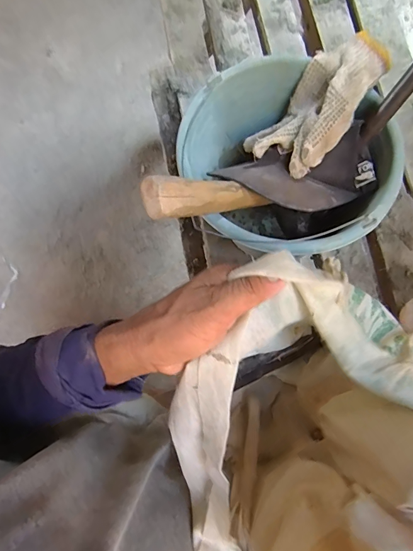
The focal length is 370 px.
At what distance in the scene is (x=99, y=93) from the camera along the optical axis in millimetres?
1664

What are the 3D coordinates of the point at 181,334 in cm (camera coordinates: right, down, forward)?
(-1.7, 4.2, 26.2)

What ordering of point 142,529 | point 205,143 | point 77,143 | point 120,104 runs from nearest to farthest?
point 142,529, point 205,143, point 77,143, point 120,104

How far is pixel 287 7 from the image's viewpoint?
68.8 cm

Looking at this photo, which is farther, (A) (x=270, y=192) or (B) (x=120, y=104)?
(B) (x=120, y=104)

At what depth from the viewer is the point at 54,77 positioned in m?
1.756

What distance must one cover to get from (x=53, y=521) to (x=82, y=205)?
1408 mm

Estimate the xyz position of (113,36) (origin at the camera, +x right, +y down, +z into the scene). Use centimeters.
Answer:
(-40.1, -103.4, 171.6)

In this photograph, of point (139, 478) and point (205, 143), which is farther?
point (205, 143)

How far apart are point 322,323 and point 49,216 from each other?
1.462 m

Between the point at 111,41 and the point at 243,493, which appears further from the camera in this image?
the point at 111,41

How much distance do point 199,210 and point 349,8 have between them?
0.601m

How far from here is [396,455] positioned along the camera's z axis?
0.810 ft

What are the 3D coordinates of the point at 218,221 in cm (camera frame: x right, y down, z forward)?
(1.4, -5.7, 39.9)

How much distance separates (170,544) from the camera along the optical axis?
306 millimetres

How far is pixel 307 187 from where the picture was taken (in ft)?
1.367

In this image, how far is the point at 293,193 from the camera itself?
39.9cm

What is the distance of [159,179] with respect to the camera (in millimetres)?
318

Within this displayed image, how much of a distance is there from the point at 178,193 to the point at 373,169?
0.789 ft

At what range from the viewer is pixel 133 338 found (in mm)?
273

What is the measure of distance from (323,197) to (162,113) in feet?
1.259

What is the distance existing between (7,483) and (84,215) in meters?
1.387

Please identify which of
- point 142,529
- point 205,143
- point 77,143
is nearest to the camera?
point 142,529
